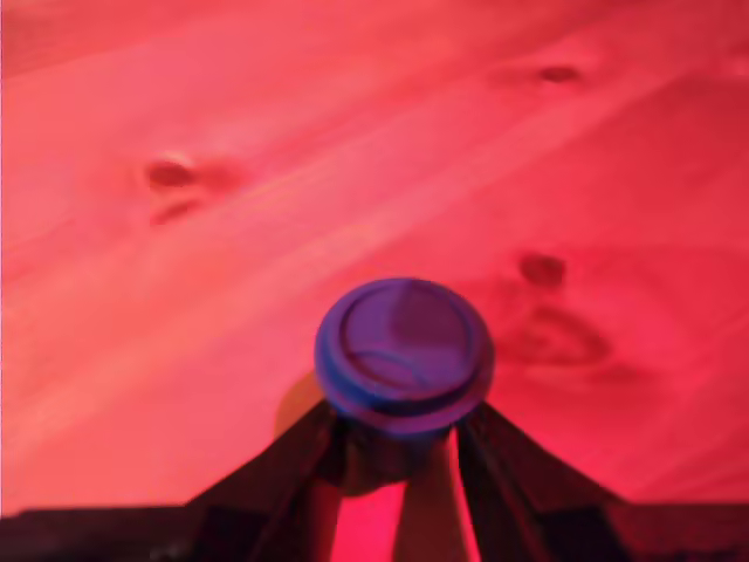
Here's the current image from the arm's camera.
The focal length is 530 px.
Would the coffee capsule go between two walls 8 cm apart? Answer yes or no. yes
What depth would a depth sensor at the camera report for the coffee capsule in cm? 9.9 cm
